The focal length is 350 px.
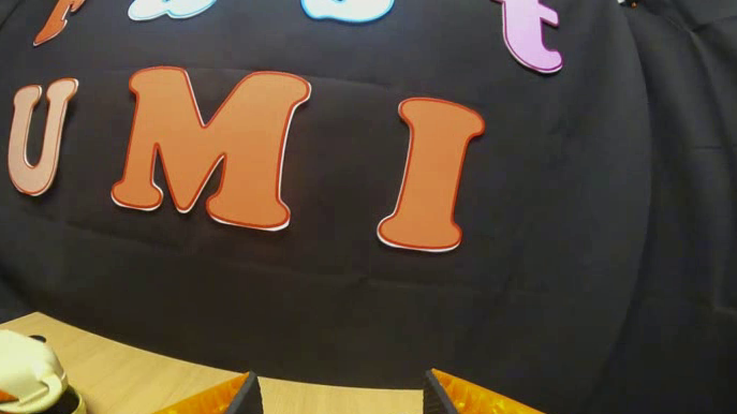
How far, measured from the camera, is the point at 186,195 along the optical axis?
544 mm

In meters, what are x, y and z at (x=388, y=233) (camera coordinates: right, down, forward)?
(0.036, 0.051, 0.589)

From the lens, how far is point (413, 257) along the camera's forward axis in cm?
60.1

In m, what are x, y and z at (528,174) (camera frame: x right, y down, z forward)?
(0.303, -0.073, 0.600)

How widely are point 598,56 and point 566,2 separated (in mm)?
175

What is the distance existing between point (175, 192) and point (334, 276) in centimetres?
33.3

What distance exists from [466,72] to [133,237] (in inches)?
28.26

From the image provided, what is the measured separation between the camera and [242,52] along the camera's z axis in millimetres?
537

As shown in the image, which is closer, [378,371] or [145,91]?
[145,91]

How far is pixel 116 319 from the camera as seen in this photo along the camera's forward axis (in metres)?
0.567

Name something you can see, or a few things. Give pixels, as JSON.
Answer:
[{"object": "suitcase", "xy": [8, 370]}]

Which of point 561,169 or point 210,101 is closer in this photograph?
point 210,101

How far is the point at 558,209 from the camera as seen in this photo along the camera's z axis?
61.0 cm

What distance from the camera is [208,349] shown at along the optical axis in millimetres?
599

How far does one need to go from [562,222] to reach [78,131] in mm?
1011

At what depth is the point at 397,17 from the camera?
558 millimetres

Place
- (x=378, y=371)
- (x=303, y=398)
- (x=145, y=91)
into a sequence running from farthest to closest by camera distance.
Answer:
1. (x=378, y=371)
2. (x=303, y=398)
3. (x=145, y=91)

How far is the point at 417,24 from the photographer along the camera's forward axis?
1.841ft
